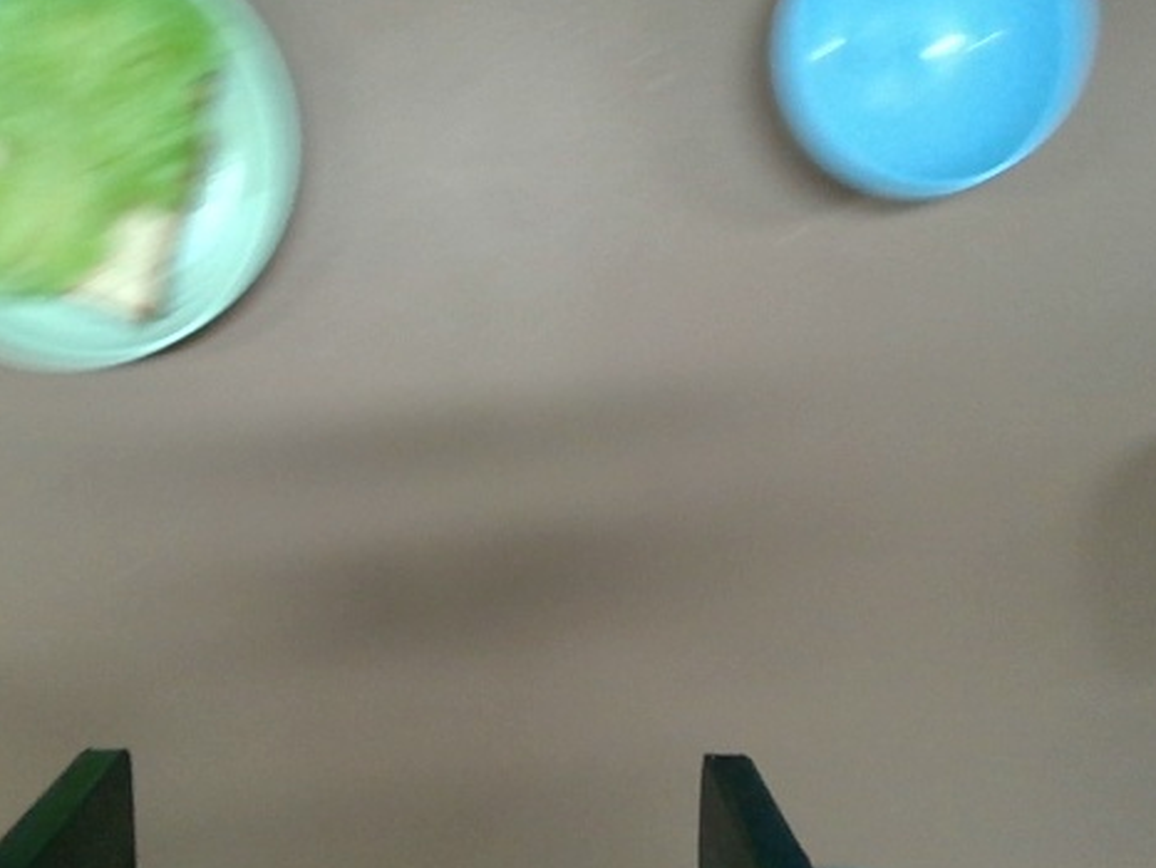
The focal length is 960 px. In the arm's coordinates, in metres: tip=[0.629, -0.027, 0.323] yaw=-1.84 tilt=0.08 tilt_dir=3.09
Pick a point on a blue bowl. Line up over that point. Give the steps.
Blue bowl: at (933, 28)
Where the gripper would land: (449, 427)
Gap right in the image: about 0.239 m
Gap up in the image: about 0.189 m
Image right, in the arm's axes = (cos(yaw), sin(yaw)) = (cos(-1.84), sin(-1.84)) = (-0.266, -0.964)
Image up, in the arm's axes = (-sin(yaw), cos(yaw)) = (0.964, -0.266)
Move = gap right * image right + gap up * image up = 0.239 * (-0.266, -0.964) + 0.189 * (0.964, -0.266) = (0.119, -0.281) m
New position = tip + move = (0.629, -0.027) + (0.119, -0.281) = (0.748, -0.308) m
Distance to move = sqrt(0.119^2 + (-0.281)^2) = 0.305 m
Lined up before moving (within 0.02 m)? 0.305 >= 0.02, so no
